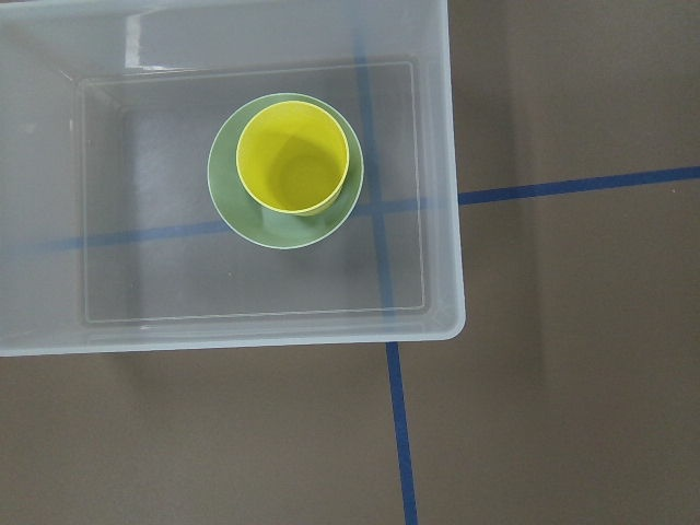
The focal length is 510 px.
Input: How far is pixel (119, 253) from me, looking through this camera (cm)?
Output: 43.3 cm
Input: Along the viewing direction, how far away is pixel (244, 433) (cm)?
Output: 42.0 cm
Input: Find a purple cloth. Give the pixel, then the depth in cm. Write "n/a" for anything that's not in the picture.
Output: n/a
Input: Find a pale green bowl. Give the pixel, then the depth in cm. Write "n/a" for anything that's not in the picture.
Output: (287, 230), 40.4 cm
Input: box visible? Answer yes or no.
Output: yes
